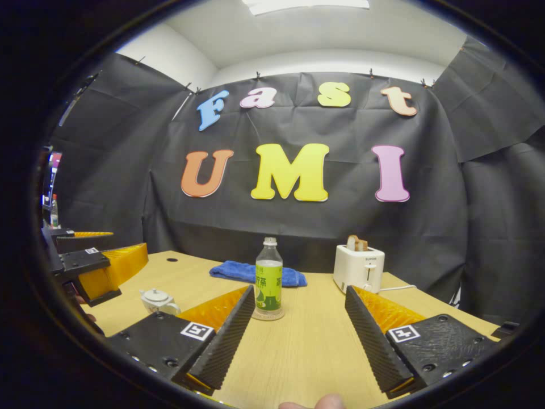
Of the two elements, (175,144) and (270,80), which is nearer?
(270,80)

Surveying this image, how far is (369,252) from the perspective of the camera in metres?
0.477

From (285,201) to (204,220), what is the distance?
0.439m

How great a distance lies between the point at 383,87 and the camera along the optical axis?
0.754 m

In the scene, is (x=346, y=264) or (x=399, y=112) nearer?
(x=346, y=264)

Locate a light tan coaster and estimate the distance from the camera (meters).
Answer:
[267, 317], 0.337 meters

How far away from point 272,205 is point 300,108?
64.8 cm

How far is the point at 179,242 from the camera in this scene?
37.18 inches

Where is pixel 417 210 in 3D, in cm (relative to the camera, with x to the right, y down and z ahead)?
(63.5, 2.6, 60.9)

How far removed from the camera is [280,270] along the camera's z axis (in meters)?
0.377

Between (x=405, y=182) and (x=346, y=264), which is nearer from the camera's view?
(x=346, y=264)

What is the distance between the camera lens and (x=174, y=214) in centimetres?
97.9

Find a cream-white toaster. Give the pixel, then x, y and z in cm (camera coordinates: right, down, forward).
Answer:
[358,269], at (24.6, 21.9, 45.5)

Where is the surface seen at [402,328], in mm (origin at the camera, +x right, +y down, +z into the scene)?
(60, 71, 50)

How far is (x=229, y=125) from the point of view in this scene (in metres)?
1.006

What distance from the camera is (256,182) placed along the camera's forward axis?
861 millimetres

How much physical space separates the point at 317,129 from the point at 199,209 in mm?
778

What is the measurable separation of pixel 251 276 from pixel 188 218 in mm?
564

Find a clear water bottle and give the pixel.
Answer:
(268, 280)

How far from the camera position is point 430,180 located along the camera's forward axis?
1.948 ft
